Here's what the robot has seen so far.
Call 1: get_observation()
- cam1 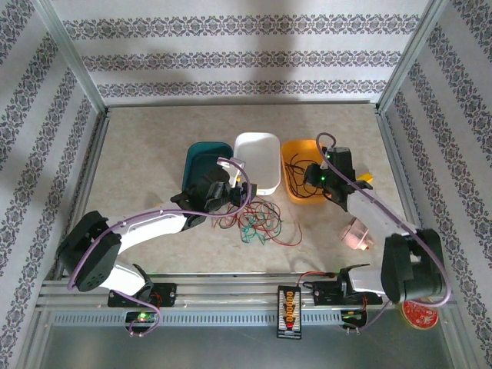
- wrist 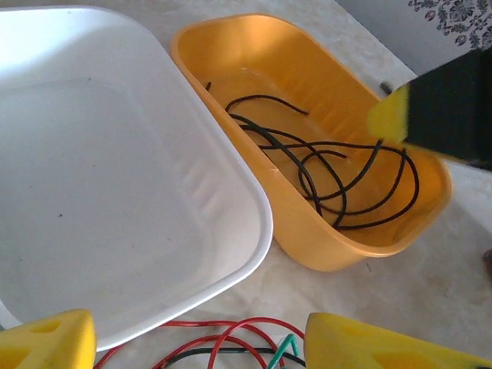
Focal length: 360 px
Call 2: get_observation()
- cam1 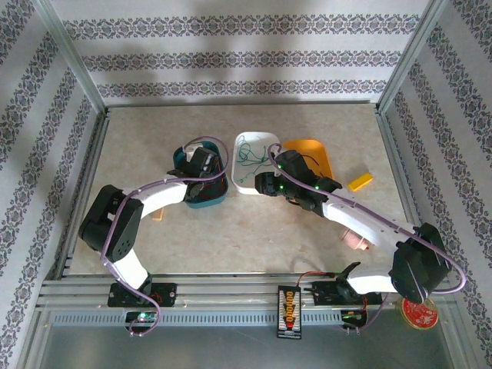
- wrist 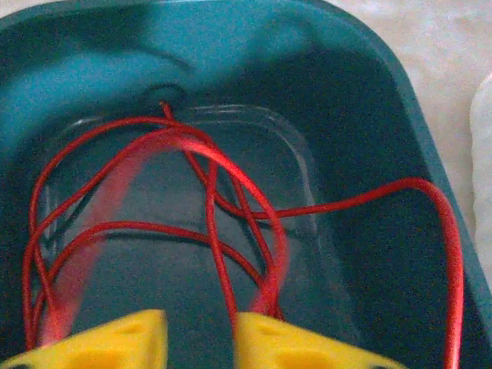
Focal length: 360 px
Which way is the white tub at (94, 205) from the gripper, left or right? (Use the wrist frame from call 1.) Left
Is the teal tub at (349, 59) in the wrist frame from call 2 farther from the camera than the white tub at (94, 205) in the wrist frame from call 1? No
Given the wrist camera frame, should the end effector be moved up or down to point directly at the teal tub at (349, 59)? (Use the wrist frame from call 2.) Up
